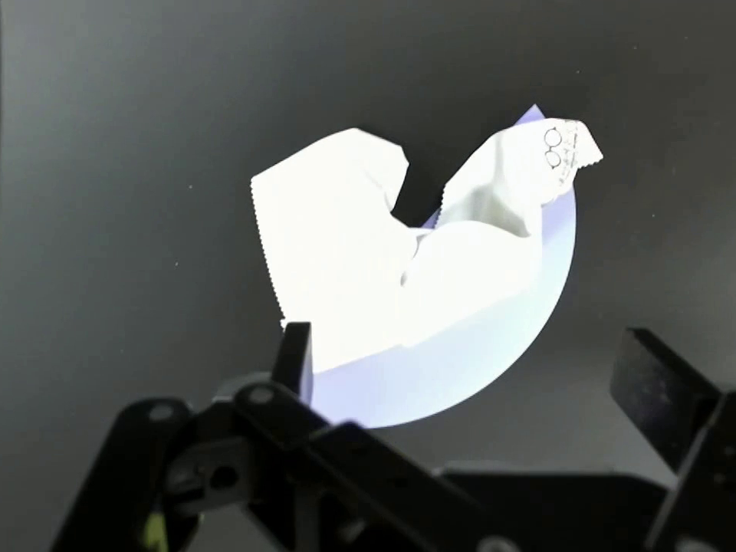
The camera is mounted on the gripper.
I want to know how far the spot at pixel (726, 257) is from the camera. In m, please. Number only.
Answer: 0.384
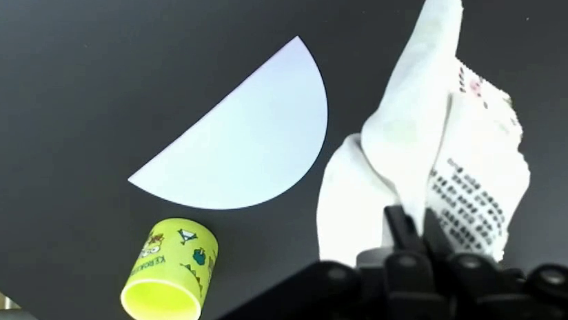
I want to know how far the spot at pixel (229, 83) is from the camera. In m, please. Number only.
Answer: 0.494
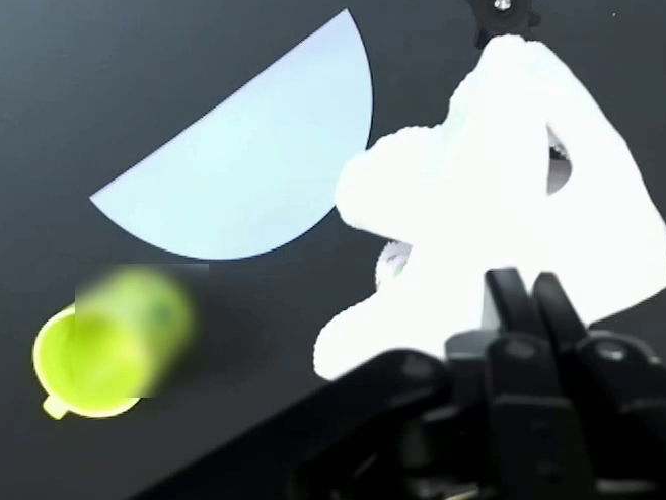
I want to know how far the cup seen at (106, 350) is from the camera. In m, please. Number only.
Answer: 0.601
